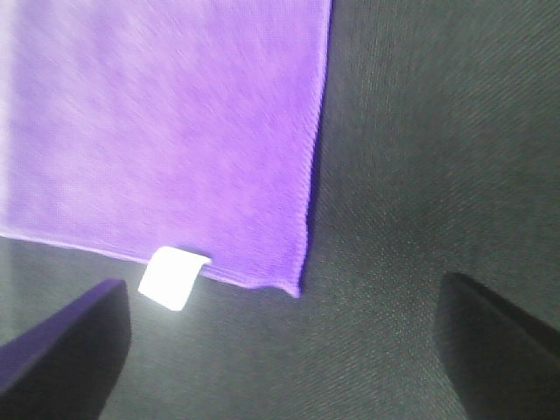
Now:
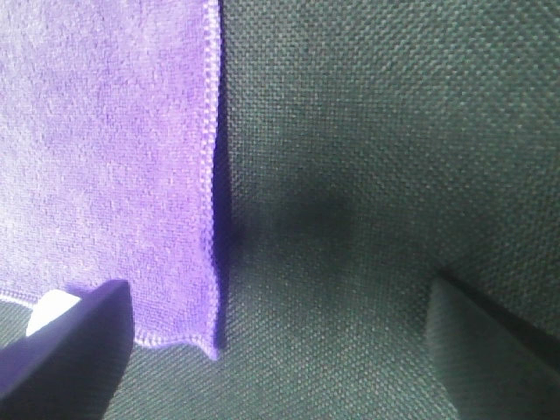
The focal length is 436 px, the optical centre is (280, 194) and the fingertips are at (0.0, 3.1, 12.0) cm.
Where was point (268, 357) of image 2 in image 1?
[337, 297]
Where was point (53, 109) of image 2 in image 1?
[190, 113]
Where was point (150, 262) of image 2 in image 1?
[254, 224]
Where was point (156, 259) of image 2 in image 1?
[258, 222]
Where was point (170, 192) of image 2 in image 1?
[276, 173]
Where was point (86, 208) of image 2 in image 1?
[206, 185]
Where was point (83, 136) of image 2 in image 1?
[212, 133]
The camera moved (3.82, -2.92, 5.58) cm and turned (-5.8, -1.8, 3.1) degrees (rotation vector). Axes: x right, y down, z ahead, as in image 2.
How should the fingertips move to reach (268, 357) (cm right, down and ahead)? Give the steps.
Same point in image 1: (337, 297)
Lens distortion: small
Corrected for the turn = (337, 297) rotated by (5.8, 1.8, -3.1) degrees = (354, 248)
Disparity in y = 248 - 357 = -109 px
Pixels from centre = 248 - 194 = 54 px
Depth = (focal length * move down - pixels from centre * move ahead) / disparity = (436 * (-2.92) - 54 * 5.58) / (-109) = (-1273.12 - 301.32) / (-109) = -1574.44 / (-109) = 14.4 cm
Right of the camera = (x - centre x) * depth / focal length = (268 - 280) * 14.4 / 436 = -0.4 cm
Down from the camera = (y - centre y) * depth / focal length = (357 - 194) * 14.4 / 436 = 5.4 cm
From the fingertips = (right, down, depth) - fingertips = (-0.4, 5.4, 14.4) - (0.0, 3.1, 12.0) = (-0.4, 2.3, 2.4) cm
Would closing now pinch that exact spot? no
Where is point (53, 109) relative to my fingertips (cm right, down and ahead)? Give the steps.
Same point in image 1: (190, 113)
Lens distortion: small
Corrected for the turn = (190, 113) rotated by (5.8, 1.8, -3.1) degrees = (197, 72)
Disparity in x = 197 - 53 = 144 px
Pixels from centre = 197 - 280 = -83 px
Depth = (focal length * move right - pixels from centre * move ahead) / disparity = (436 * 3.82 - (-83) * 5.58) / 144 = (1665.52 - (-463.14)) / 144 = 2128.66 / 144 = 14.8 cm
Right of the camera = (x - centre x) * depth / focal length = (53 - 280) * 14.8 / 436 = -7.7 cm
Down from the camera = (y - centre y) * depth / focal length = (109 - 194) * 14.8 / 436 = -2.9 cm
From the fingertips = (right, down, depth) - fingertips = (-7.7, -2.9, 14.8) - (0.0, 3.1, 12.0) = (-7.7, -6.0, 2.8) cm
Would closing now pinch that exact spot? no
